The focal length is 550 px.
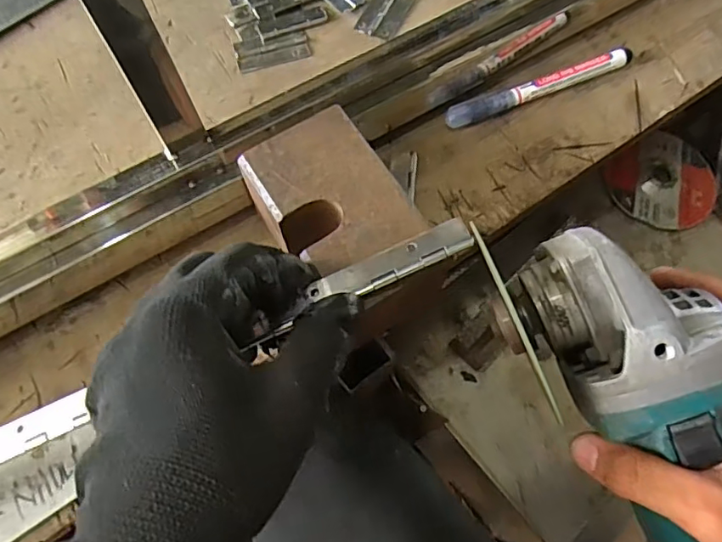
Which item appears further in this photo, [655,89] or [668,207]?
[668,207]

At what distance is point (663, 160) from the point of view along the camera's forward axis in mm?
486

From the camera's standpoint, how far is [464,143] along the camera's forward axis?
364 millimetres

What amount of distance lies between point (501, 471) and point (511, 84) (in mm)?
272

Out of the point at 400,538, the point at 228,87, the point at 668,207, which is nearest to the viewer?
the point at 400,538

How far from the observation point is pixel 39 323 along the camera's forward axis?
0.321m

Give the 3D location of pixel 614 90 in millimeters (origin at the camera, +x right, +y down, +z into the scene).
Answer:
(175, -125, 379)

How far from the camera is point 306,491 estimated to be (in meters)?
0.289

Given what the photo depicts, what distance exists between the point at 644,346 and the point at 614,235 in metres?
0.265

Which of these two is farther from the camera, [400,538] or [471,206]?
[471,206]

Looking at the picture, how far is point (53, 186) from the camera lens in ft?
1.178

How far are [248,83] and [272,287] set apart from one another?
214 mm

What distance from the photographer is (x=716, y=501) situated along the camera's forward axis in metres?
0.217

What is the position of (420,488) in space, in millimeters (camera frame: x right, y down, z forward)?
(33, 120, 302)

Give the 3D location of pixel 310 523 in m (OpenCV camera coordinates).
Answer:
(-0.026, 0.130, 0.283)

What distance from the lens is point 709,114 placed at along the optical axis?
623 millimetres

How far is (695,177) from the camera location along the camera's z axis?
0.484 meters

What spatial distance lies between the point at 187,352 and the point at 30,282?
0.164m

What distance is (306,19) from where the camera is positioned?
16.10 inches

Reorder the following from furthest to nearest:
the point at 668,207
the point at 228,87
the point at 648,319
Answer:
the point at 668,207 > the point at 228,87 > the point at 648,319

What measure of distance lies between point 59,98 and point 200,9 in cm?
12.2

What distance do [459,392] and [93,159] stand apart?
11.98 inches

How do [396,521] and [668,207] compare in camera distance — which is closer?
[396,521]
